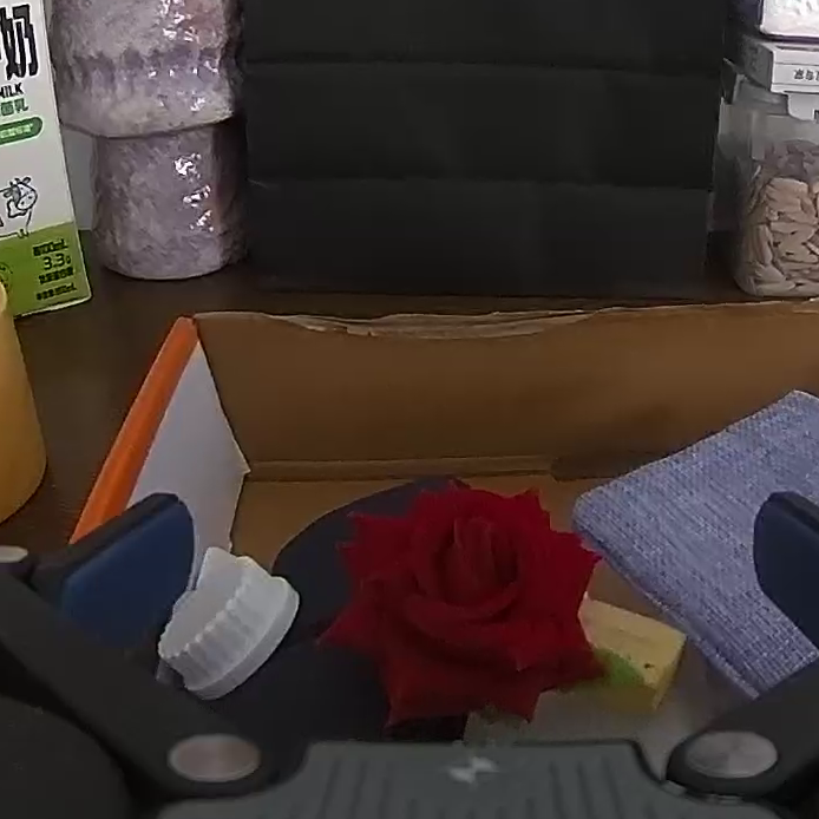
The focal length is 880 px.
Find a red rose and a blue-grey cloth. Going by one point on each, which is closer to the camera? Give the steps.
Red rose: pixel (470, 590), depth ≈ 17.4 cm
Blue-grey cloth: pixel (673, 526), depth ≈ 21.8 cm
Comparison: 17.4 < 21.8
Closer: red rose
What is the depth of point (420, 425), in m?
0.328
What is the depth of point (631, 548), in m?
0.212
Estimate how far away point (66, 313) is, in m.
0.468
